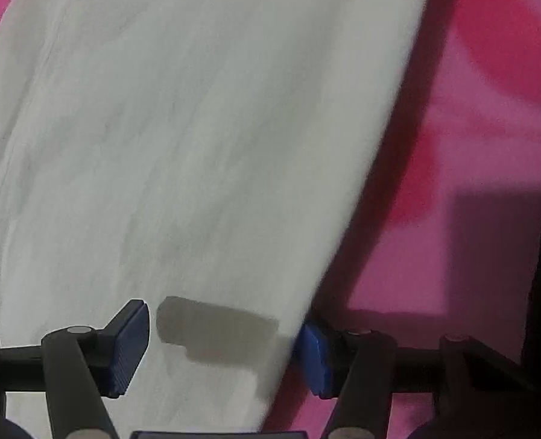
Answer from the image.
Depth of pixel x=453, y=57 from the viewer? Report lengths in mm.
Around 135 mm.
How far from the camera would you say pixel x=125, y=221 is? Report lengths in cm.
16.6 cm.
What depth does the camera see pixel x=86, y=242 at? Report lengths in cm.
It's roughly 17.3 cm from the lens.
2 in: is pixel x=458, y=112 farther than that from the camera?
yes
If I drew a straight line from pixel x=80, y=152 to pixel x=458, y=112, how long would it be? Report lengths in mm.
I'd say 144 mm.
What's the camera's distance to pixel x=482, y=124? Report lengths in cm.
It's 13.4 cm away.
